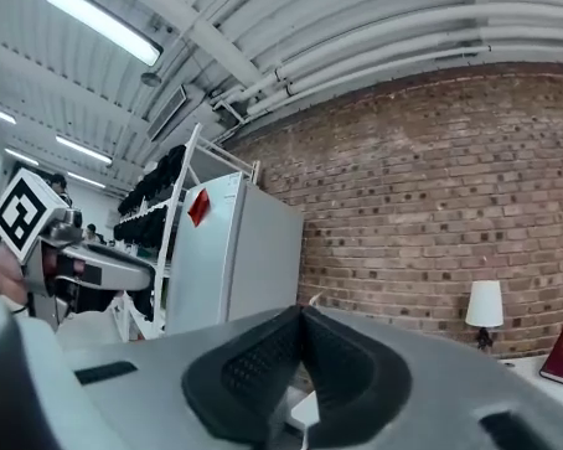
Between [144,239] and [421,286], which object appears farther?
[144,239]

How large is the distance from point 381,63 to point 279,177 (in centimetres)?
118.9

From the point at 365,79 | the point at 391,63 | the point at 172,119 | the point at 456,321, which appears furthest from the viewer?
the point at 172,119

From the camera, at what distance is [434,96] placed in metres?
0.825

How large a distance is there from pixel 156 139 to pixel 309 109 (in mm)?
2328

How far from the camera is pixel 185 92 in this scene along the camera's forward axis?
1.597 metres

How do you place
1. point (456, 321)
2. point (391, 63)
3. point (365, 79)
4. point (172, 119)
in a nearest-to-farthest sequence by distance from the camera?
1. point (456, 321)
2. point (391, 63)
3. point (365, 79)
4. point (172, 119)

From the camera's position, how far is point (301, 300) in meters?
1.134

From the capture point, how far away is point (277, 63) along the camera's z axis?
1.442 meters

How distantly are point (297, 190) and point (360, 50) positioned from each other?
1.185 meters

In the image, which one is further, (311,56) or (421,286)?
(311,56)

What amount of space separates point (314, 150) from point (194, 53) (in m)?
1.580

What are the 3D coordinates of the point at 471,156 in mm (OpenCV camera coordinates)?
(1002, -354, 661)

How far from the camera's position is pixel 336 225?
43.49 inches

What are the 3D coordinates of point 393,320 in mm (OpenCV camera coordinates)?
(545, 486, 782)

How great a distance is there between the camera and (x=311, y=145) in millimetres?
1385

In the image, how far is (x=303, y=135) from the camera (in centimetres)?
147.3

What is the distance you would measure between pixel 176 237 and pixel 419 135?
1549mm

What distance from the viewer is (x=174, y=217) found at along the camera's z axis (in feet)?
3.725

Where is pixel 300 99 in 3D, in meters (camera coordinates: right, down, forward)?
(0.159, -1.170, 1.530)

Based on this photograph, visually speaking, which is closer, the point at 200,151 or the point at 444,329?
the point at 444,329

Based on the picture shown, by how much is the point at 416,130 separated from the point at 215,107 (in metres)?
1.868

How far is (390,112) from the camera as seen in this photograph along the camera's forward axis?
1018 mm
